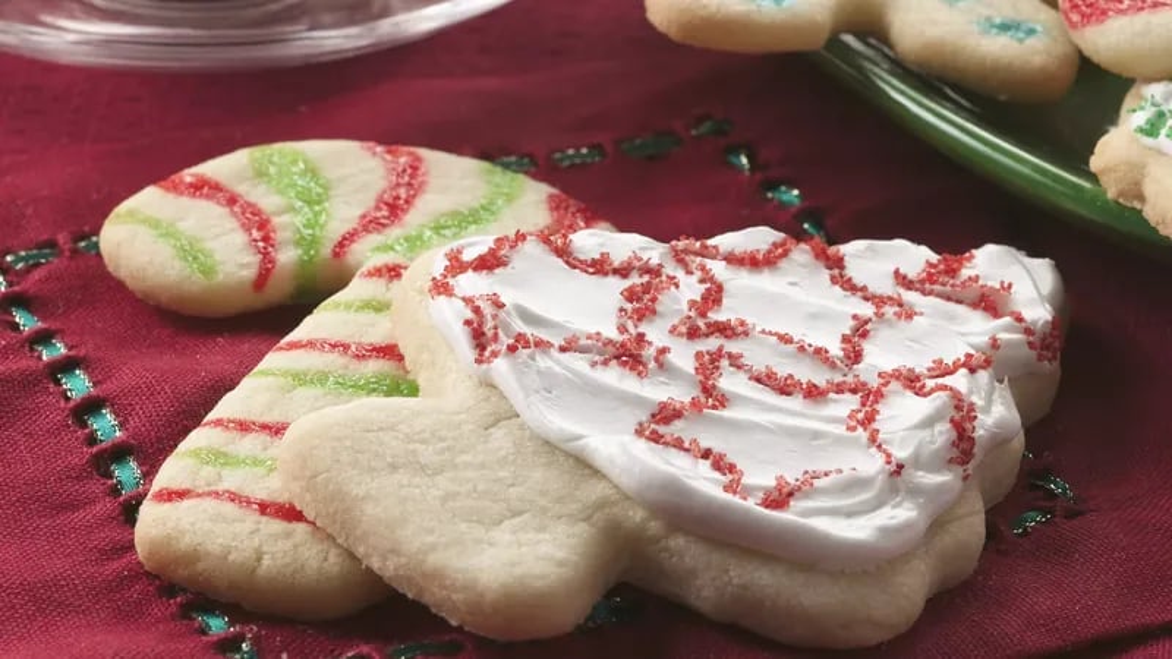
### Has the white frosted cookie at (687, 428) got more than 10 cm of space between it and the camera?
yes

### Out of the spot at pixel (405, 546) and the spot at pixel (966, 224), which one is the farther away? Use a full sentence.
In terms of distance to the camera, between the spot at pixel (405, 546) and the spot at pixel (966, 224) the larger belongs to the spot at pixel (966, 224).

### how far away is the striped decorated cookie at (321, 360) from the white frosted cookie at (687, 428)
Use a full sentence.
distance from the white frosted cookie at (687, 428) to the striped decorated cookie at (321, 360) is roughly 4.7 cm

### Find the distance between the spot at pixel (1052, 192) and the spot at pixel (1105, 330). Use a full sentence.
Between the spot at pixel (1052, 192) and the spot at pixel (1105, 330), the distance is 1.9 cm.

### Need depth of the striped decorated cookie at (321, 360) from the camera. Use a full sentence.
The striped decorated cookie at (321, 360) sits 28.4 cm from the camera.

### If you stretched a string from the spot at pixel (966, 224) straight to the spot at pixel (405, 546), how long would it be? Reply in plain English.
Straight-line distance, the spot at pixel (966, 224) to the spot at pixel (405, 546): 11.1 cm.

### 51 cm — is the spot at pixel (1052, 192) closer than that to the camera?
yes

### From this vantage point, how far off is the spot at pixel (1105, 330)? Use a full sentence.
The distance between the camera and the spot at pixel (1105, 330) comes out to 30.8 cm.

